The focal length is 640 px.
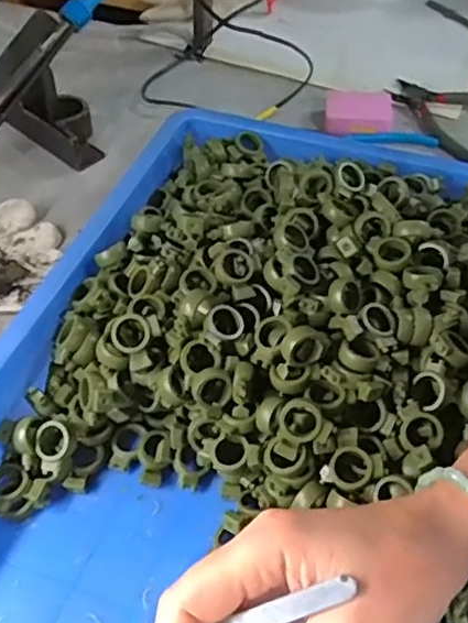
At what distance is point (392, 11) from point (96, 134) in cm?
45.3

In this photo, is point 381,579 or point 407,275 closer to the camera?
point 381,579

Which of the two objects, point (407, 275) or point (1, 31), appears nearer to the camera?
point (407, 275)

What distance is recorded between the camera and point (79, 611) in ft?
1.297

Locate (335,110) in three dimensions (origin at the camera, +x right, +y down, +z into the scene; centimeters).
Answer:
(11.5, -22.7, 71.0)

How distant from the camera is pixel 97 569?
41.2 centimetres

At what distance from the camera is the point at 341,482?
1.275ft

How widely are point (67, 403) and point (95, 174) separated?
1.031ft

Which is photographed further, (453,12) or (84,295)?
(453,12)

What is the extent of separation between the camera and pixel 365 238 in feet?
1.592

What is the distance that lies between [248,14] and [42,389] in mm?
610

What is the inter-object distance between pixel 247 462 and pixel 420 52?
2.125ft

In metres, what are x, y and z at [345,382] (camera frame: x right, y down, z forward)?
(0.072, 0.046, 0.408)

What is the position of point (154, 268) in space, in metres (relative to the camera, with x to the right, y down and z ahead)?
(-0.057, -0.032, 0.468)

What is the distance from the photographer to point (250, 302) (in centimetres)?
45.0

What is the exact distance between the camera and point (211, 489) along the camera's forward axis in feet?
1.427

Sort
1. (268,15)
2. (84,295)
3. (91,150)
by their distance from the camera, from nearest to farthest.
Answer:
(84,295) → (91,150) → (268,15)

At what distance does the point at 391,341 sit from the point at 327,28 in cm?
58.0

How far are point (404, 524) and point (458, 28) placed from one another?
2.611ft

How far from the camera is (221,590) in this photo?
244 mm

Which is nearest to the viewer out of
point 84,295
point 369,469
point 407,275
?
point 369,469

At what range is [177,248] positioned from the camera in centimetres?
49.0

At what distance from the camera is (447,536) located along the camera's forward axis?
0.847 ft
